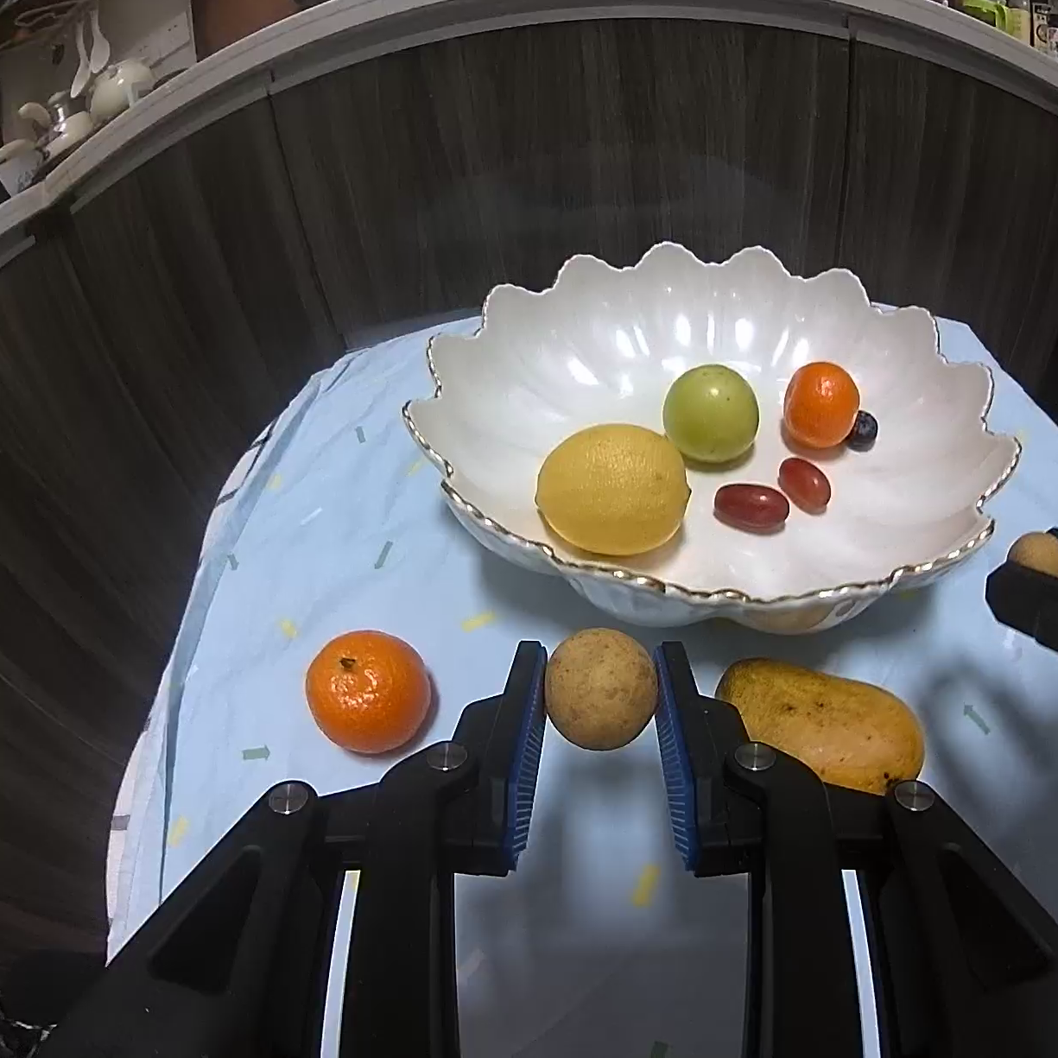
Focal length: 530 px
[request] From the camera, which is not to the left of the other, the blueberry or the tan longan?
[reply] the blueberry
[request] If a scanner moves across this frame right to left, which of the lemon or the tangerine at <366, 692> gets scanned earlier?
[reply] the lemon
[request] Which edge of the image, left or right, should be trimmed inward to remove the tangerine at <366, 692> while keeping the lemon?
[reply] left
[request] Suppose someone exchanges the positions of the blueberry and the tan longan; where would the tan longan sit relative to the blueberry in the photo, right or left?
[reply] right
